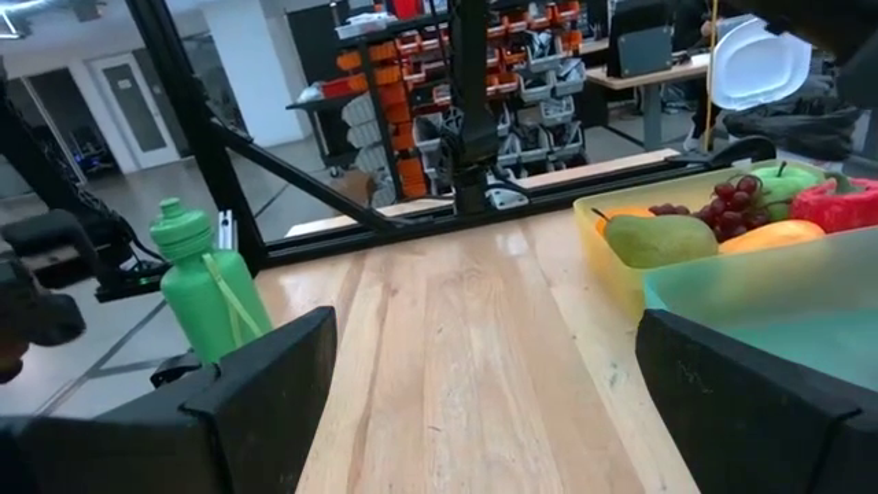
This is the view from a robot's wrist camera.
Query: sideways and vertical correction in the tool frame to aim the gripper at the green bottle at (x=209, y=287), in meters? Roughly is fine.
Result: Move 0.21 metres to the left and 0.11 metres down.
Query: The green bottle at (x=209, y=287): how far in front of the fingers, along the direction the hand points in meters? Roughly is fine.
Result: Something like 0.25 metres.
